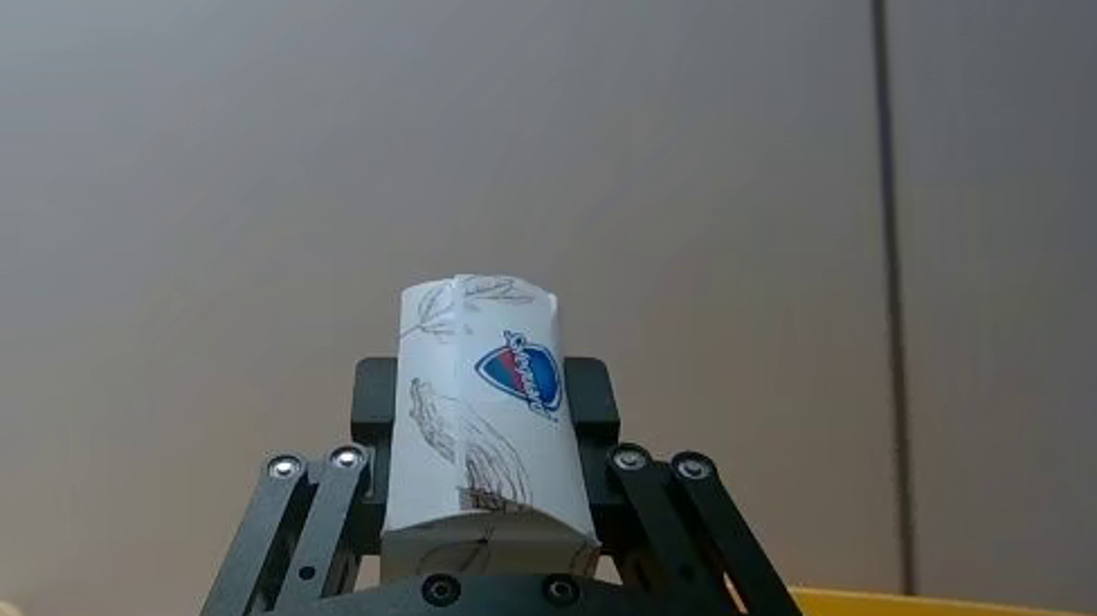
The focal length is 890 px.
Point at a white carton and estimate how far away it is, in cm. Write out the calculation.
Pixel: (482, 430)
Endpoints: (394, 428), (571, 422)
Span in the image = √((571 − 394)² + (428 − 422)²) = 177 px
Physical span ≈ 3.1 cm
Distance = focal length × physical span / span in the image = 890 × 3.1 / 177 = 15.6 cm
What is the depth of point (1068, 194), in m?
0.376
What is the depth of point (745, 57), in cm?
40.0
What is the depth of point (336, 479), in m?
0.144
